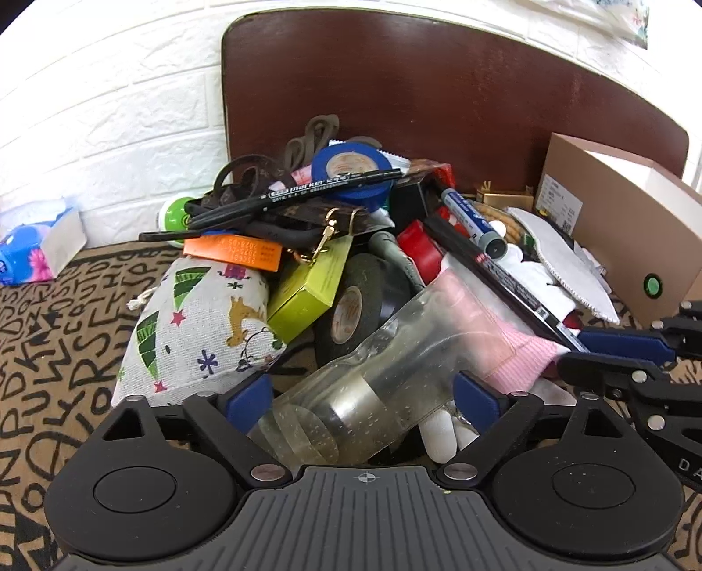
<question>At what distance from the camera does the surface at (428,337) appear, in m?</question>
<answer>0.156</answer>
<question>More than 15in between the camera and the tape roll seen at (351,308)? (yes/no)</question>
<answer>No</answer>
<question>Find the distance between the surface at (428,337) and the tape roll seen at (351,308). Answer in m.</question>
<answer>0.054</answer>
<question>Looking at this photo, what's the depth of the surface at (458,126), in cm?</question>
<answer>34.2</answer>
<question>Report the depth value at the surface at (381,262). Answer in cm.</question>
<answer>18.2</answer>
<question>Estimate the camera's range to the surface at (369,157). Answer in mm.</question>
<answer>218</answer>
